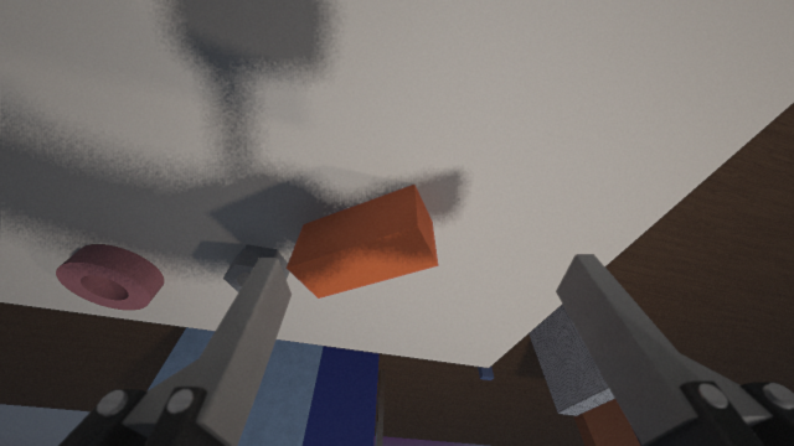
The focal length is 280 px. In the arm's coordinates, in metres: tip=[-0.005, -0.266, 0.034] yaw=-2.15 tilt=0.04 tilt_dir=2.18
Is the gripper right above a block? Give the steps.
Block: pixel (365, 244)
Spot straight below the gripper: (415, 164)
Offset right in the picture: about -0.028 m
Offset up in the picture: about -0.028 m
Picture right, in the arm's axes = (cos(yaw), sin(yaw)) = (cos(-2.15), sin(-2.15)) = (-0.547, -0.837)
Picture up, in the arm's axes = (-sin(yaw), cos(yaw)) = (0.837, -0.547)
Move = offset right * picture right + offset up * picture up = -0.028 * (-0.547, -0.837) + (-0.028) * (0.837, -0.547) = (-0.008, 0.039) m
New position = tip + move = (-0.005, -0.266) + (-0.008, 0.039) = (-0.013, -0.227) m
Distance to move = sqrt((-0.008)^2 + 0.039^2) = 0.040 m
Lined up (within 0.02 m)? 0.040 >= 0.02, so no
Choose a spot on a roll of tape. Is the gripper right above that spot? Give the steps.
Roll of tape: pixel (113, 268)
Spot straight below the gripper: (415, 164)
Offset right in the picture: about -0.222 m
Offset up in the picture: about -0.075 m
Picture right, in the arm's axes = (cos(yaw), sin(yaw)) = (cos(-2.15), sin(-2.15)) = (-0.547, -0.837)
Picture up, in the arm's axes = (-sin(yaw), cos(yaw)) = (0.837, -0.547)
Move = offset right * picture right + offset up * picture up = -0.222 * (-0.547, -0.837) + (-0.075) * (0.837, -0.547) = (0.059, 0.227) m
New position = tip + move = (-0.005, -0.266) + (0.059, 0.227) = (0.054, -0.039) m
Distance to move = sqrt(0.059^2 + 0.227^2) = 0.235 m
Lined up (within 0.02 m)? 0.235 >= 0.02, so no
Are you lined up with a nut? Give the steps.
Nut: pixel (248, 263)
Spot straight below the gripper: (415, 164)
Offset right in the picture: about -0.119 m
Offset up in the picture: about -0.070 m
Picture right, in the arm's axes = (cos(yaw), sin(yaw)) = (cos(-2.15), sin(-2.15)) = (-0.547, -0.837)
Picture up, in the arm's axes = (-sin(yaw), cos(yaw)) = (0.837, -0.547)
Move = offset right * picture right + offset up * picture up = -0.119 * (-0.547, -0.837) + (-0.070) * (0.837, -0.547) = (0.007, 0.138) m
New position = tip + move = (-0.005, -0.266) + (0.007, 0.138) = (0.002, -0.128) m
Distance to move = sqrt(0.007^2 + 0.138^2) = 0.138 m
Lined up (within 0.02 m)? 0.138 >= 0.02, so no
